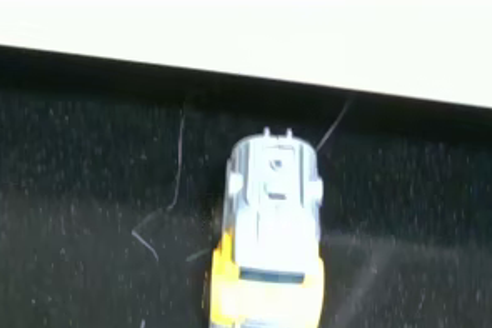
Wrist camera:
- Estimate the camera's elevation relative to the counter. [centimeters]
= 28.7
